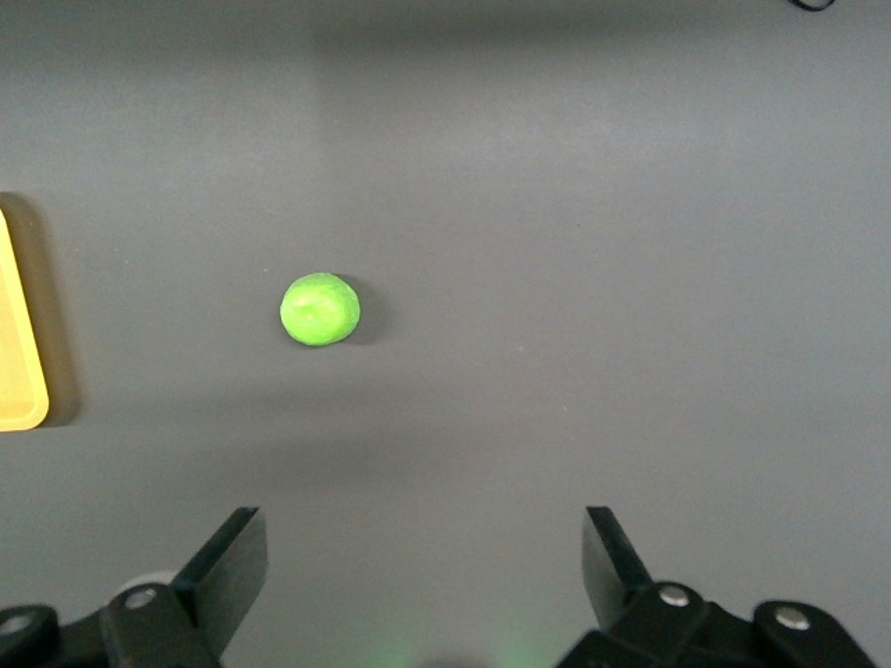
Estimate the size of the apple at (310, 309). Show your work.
Real span ≈ 8.0 cm
Endpoints: (279, 309), (359, 309)
Span in the image = 359 - 279 = 80 px
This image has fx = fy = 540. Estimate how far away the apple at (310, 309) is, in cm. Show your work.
Depth = focal length × real span / span in the image = 540 × 8.0 / 80 = 54.0 cm
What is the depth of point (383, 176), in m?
0.560
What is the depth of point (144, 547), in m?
0.654
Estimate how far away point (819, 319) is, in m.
0.587
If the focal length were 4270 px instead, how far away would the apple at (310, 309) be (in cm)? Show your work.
Depth = focal length × real span / span in the image = 4270 × 8.0 / 80 = 427.0 cm
